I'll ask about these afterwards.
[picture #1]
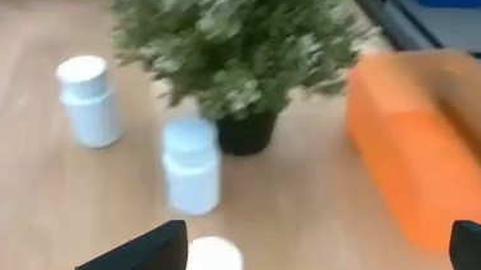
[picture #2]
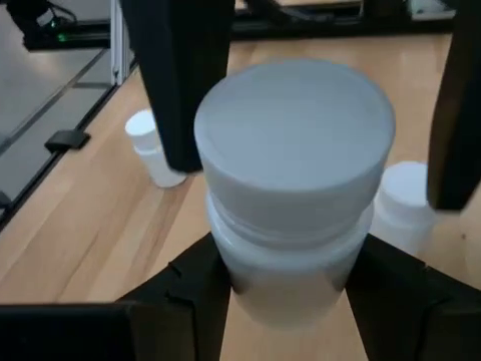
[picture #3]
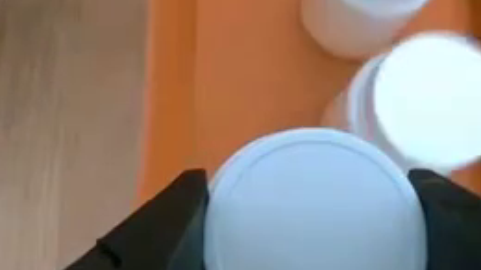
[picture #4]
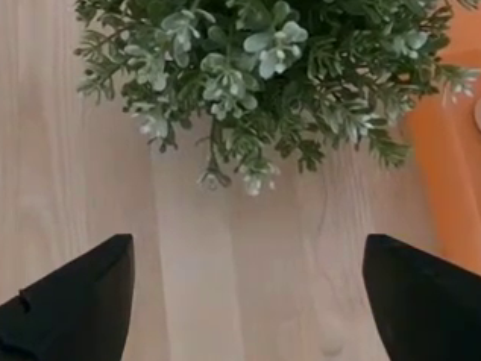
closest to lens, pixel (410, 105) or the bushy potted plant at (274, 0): the bushy potted plant at (274, 0)
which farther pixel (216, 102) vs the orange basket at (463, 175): the orange basket at (463, 175)
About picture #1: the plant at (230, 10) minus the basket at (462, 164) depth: -5.5 inches
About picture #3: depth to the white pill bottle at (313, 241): 3.7 inches
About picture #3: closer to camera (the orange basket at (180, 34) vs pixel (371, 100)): pixel (371, 100)
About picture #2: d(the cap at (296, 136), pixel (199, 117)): 0.7 inches
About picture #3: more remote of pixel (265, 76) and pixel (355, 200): pixel (265, 76)
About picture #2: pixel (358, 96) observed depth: 2.4 inches
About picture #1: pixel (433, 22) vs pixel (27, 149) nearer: pixel (27, 149)
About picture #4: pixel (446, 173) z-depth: 11.8 inches
